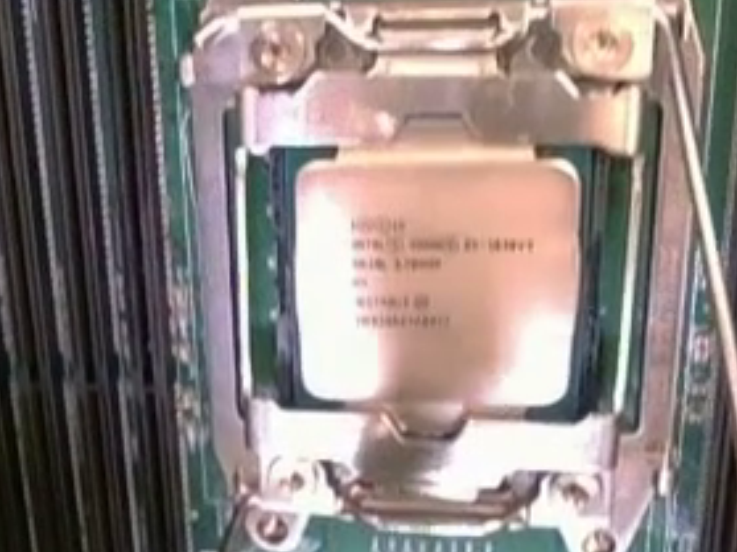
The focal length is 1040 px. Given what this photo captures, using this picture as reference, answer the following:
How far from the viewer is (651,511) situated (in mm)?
174

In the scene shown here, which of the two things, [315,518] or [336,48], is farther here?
[315,518]

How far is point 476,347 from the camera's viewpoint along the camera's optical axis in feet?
0.533

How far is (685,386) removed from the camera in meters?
0.167

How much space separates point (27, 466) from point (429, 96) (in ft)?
0.320

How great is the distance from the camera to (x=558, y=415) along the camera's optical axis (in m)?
0.165

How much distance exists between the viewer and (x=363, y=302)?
162mm

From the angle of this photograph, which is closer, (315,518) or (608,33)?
(608,33)

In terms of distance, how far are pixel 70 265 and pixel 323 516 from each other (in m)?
0.061

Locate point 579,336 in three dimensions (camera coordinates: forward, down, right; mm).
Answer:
(162, 9, 32)

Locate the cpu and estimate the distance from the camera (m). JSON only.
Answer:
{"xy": [431, 273], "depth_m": 0.160}

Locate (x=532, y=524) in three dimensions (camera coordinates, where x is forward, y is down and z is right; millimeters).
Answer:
(172, 41, 27)

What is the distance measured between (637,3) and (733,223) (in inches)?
1.40

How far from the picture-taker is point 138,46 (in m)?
0.160

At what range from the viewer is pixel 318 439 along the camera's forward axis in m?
0.169

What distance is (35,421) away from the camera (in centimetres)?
17.9

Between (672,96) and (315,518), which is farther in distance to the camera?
(315,518)

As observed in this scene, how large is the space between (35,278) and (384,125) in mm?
64
